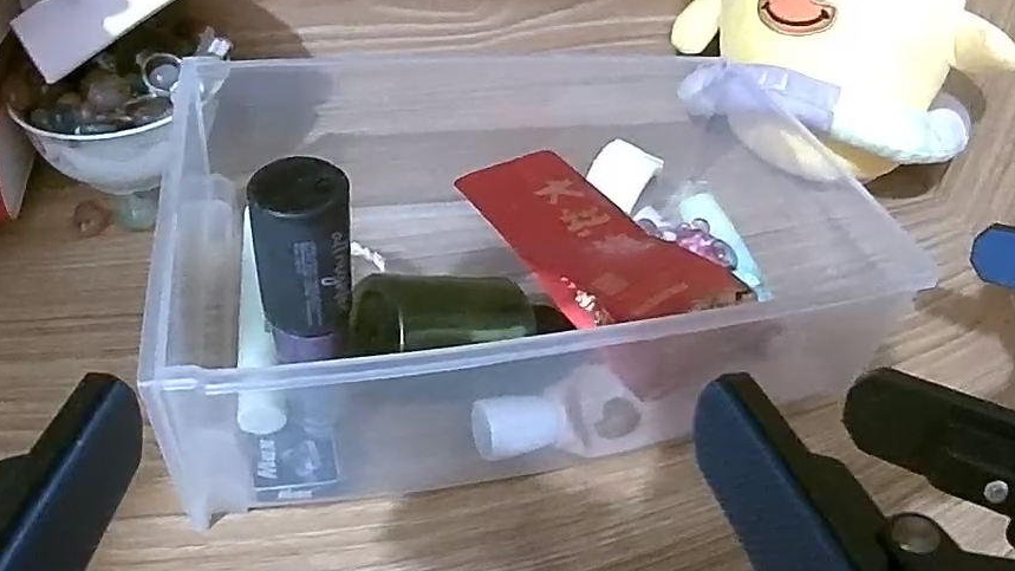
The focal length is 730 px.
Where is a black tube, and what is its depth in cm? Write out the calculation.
Location: (300, 232)
Opposite edges: (256, 261), (351, 257)
Size in pixels = √((351 − 256)² + (261 − 257)²) = 95 px
Real size ≈ 2.5 cm
Depth = focal length × real size ÷ size in pixels = 730 × 2.5 ÷ 95 = 19.2 cm
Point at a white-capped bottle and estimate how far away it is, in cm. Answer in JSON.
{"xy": [538, 423], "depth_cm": 20.4}
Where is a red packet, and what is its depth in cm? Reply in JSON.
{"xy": [598, 245], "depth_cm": 28.1}
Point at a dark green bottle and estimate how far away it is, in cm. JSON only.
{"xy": [444, 309], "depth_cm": 22.3}
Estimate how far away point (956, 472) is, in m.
0.097
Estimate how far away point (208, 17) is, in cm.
37.3
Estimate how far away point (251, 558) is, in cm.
19.7
